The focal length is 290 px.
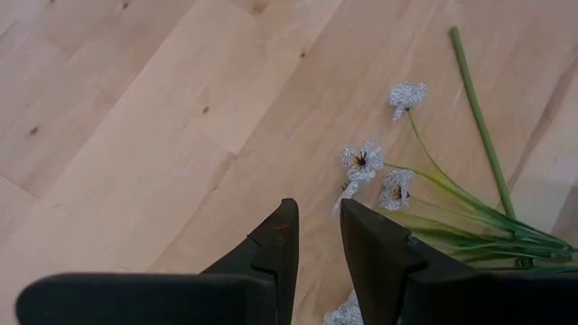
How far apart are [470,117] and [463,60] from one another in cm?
4.8

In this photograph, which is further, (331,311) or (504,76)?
(504,76)

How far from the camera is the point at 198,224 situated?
20.6 cm

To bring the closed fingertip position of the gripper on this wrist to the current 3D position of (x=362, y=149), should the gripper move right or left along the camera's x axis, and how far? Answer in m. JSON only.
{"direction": "right", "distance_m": 0.043}

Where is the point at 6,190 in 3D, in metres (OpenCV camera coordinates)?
(-0.194, 0.017, 0.198)

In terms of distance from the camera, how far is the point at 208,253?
20.4cm

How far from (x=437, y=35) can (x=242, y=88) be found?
0.548 feet

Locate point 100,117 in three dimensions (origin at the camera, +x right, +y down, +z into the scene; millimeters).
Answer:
(-138, -34, 209)

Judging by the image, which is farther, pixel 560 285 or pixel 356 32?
pixel 356 32

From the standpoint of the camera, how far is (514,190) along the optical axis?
0.229 m

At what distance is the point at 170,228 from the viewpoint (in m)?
0.204

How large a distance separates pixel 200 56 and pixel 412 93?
160mm

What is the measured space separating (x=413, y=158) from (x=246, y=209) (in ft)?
0.436

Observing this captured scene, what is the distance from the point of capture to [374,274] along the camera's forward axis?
0.075m

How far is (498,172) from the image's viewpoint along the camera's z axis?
0.749ft

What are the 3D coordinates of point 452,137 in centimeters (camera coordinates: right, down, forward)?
(12.7, -2.2, 23.0)

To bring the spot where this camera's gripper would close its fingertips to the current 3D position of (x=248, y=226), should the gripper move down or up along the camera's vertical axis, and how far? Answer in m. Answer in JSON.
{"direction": "down", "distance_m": 0.024}

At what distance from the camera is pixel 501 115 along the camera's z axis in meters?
0.236

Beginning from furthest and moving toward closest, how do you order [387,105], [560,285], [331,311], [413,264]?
[387,105]
[331,311]
[413,264]
[560,285]

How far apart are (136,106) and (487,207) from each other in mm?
275

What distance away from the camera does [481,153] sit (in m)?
0.231

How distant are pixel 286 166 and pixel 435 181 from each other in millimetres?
115

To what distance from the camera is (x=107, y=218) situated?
20.1cm

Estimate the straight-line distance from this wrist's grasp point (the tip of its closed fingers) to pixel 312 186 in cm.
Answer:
10.7

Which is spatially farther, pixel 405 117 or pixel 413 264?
pixel 405 117

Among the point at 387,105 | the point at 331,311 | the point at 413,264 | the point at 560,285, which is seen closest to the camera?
the point at 560,285

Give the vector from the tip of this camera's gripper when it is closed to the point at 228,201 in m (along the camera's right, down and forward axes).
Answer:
(-0.055, 0.007, 0.100)
